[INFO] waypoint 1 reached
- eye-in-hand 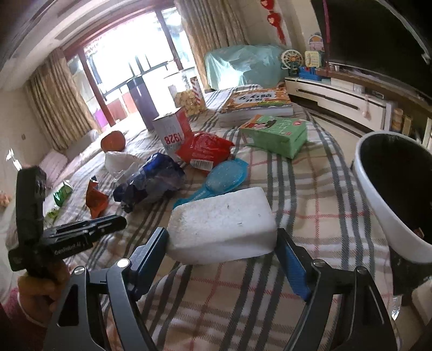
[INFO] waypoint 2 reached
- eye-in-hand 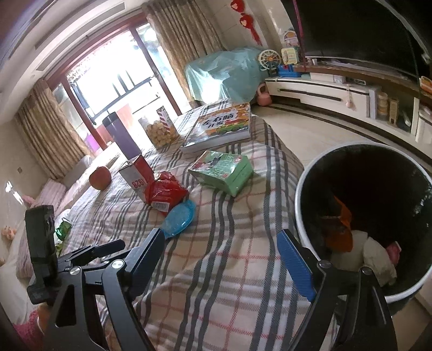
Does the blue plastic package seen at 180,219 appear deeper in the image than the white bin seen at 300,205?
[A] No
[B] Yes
B
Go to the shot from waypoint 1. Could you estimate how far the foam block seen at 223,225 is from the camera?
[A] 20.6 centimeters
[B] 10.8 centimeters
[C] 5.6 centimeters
B
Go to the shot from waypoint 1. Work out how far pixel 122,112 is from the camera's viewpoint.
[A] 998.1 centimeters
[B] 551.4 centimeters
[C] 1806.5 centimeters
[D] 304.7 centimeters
D
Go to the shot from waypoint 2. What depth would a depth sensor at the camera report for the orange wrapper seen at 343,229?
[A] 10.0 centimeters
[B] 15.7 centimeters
B
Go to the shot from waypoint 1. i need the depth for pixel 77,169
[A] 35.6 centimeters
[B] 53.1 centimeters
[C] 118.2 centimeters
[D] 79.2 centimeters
C
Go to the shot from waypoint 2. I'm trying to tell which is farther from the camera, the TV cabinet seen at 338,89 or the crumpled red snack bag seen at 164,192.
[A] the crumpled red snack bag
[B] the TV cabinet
B
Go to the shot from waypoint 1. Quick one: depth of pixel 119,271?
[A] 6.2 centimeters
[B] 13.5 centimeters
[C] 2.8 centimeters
A
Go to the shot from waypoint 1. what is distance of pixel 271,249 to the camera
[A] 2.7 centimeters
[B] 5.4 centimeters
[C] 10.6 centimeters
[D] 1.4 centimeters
C
